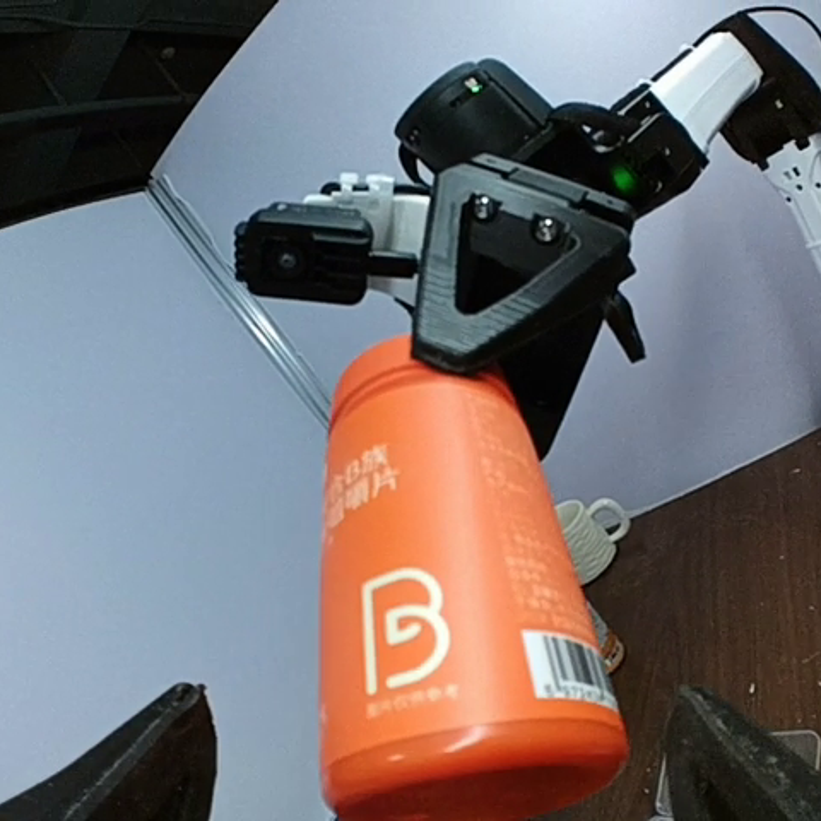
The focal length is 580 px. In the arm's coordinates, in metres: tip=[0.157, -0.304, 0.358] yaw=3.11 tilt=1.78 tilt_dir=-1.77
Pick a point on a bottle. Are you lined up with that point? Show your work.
Bottle: pixel (467, 696)
Spot straight below the gripper: (442, 726)
Gap right in the picture ≈ 0.015 m
Gap up in the picture ≈ -0.017 m (measured in the arm's xy plane; from this camera angle, the point appears above the landing spot)
Picture right, in the arm's axes = (cos(yaw), sin(yaw)) = (cos(3.11), sin(3.11)) = (-1.000, 0.032)
Picture up, in the arm's axes = (-sin(yaw), cos(yaw)) = (-0.032, -1.000)
Move = gap right × picture right + gap up × picture up = 0.015 × (-1.000, 0.032) + (-0.017) × (-0.032, -1.000) = (-0.014, 0.017) m
Goal = tip + move = (0.157, -0.304) + (-0.014, 0.017) = (0.143, -0.287) m
Distance to move = √((-0.014)² + 0.017²) = 0.022 m
Lined up (within 0.02 m)? 0.022 ≥ 0.02, so no
